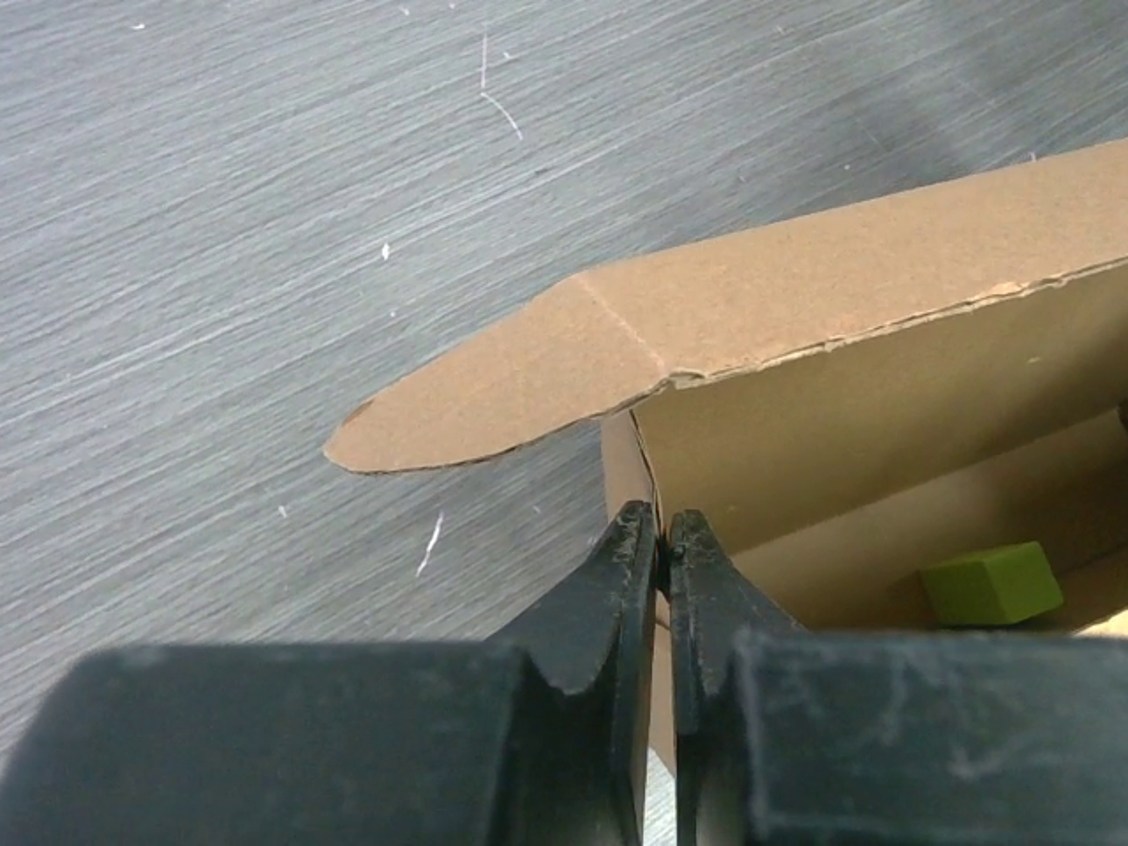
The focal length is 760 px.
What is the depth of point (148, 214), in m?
0.30
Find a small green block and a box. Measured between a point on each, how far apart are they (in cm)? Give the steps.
Small green block: pixel (994, 589), depth ≈ 25.6 cm
Box: pixel (1067, 351), depth ≈ 25.4 cm
Difference in the image plane ≈ 8.3 cm
Depth difference = 25.6 - 25.4 = 0.2 cm
Straight-line distance = sqrt(difference in the image plane^2 + depth difference^2) = sqrt(8.3^2 + 0.2^2) = 8.3 cm
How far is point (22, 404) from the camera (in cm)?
27.8
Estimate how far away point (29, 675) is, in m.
0.26
